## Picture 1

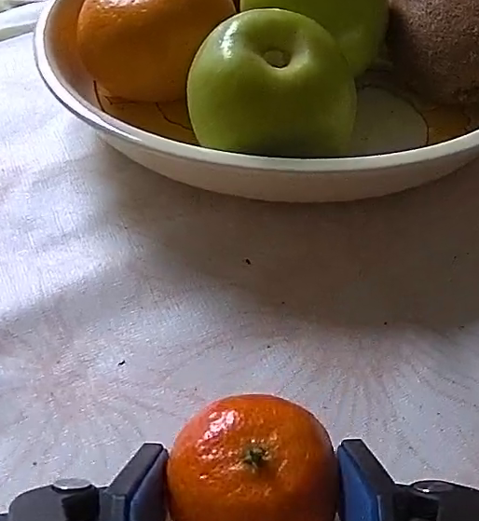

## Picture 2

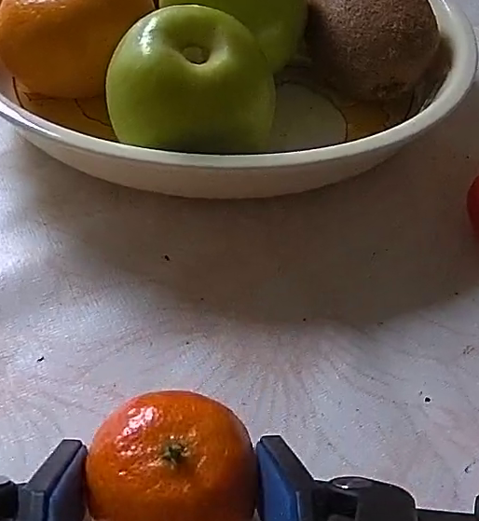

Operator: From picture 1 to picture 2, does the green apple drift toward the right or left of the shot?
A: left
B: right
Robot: A
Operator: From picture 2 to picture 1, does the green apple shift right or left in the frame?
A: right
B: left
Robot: A
